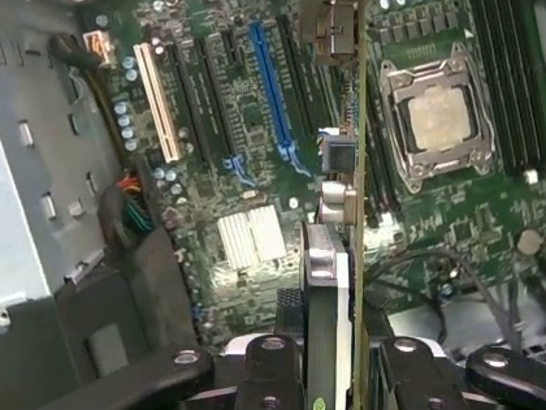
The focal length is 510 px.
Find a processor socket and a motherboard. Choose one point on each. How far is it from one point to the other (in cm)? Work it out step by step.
Processor socket: pixel (441, 133), depth ≈ 38.4 cm
Motherboard: pixel (224, 103), depth ≈ 37.6 cm
Offset in the image plane ≈ 16.3 cm
Depth offset = 38.4 − 37.6 = 0.8 cm
Straight-line distance = √(offset in the image plane² + depth offset²) = √(16.3² + 0.8²) = 16.3 cm
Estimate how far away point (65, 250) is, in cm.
26.4
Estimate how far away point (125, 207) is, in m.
0.33
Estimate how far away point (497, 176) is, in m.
0.40
